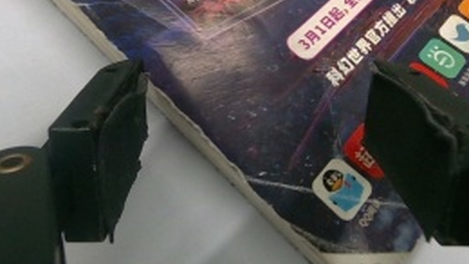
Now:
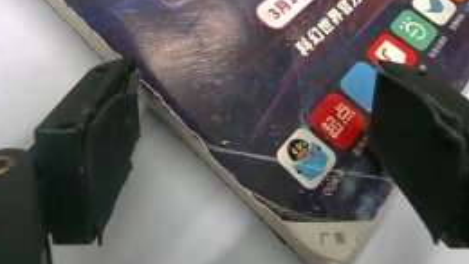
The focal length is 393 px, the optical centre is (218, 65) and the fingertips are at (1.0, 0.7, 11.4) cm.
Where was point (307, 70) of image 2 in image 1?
[338, 100]
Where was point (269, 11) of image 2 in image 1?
[299, 42]
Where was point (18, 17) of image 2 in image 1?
[61, 51]
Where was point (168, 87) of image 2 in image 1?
[206, 119]
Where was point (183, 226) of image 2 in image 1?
[220, 257]
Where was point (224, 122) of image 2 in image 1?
[260, 153]
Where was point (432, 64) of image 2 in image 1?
[463, 91]
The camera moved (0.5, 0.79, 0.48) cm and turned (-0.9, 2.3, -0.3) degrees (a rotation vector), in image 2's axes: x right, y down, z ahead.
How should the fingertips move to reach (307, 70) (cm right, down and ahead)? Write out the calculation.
Match in image 1: (338, 100)
Lens distortion: small
With the camera's turn undone = (338, 100) rotated by (0.9, -2.3, 0.3) degrees = (321, 94)
Parallax in y = 94 − 70 = 24 px
Pixels from centre = 94 − 65 = 29 px
Depth = (focal length × move down − pixels from centre × move ahead) ÷ parallax = (393 × 0.79 − 29 × 0.48) ÷ 24 = (310.47 − 13.92) ÷ 24 = 296.55 ÷ 24 = 12.4 cm
Right of the camera = (x − centre x) × depth ÷ focal length = (307 − 218) × 12.4 ÷ 393 = 2.8 cm
Down from the camera = (y − centre y) × depth ÷ focal length = (70 − 65) × 12.4 ÷ 393 = 0.2 cm
Offset = (right, down, depth) − fingertips = (2.8, 0.2, 12.4) − (1.0, 0.7, 11.4) = (1.8, -0.5, 1.0) cm
Between the fingers? maybe
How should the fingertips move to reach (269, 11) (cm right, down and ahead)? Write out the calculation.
Match in image 1: (299, 42)
Lens distortion: small
With the camera's turn undone = (299, 42) rotated by (0.9, -2.3, 0.3) degrees = (283, 36)
Parallax in y = 36 − 11 = 25 px
Pixels from centre = 36 − 65 = -29 px
Depth = (focal length × move down − pixels from centre × move ahead) ÷ parallax = (393 × 0.79 − (-29) × 0.48) ÷ 25 = (310.47 − (-13.92)) ÷ 25 = 324.39 ÷ 25 = 13.0 cm
Right of the camera = (x − centre x) × depth ÷ focal length = (269 − 218) × 13.0 ÷ 393 = 1.7 cm
Down from the camera = (y − centre y) × depth ÷ focal length = (11 − 65) × 13.0 ÷ 393 = -1.8 cm
Offset = (right, down, depth) − fingertips = (1.7, -1.8, 13.0) − (1.0, 0.7, 11.4) = (0.7, -2.5, 1.6) cm
Between the fingers? no
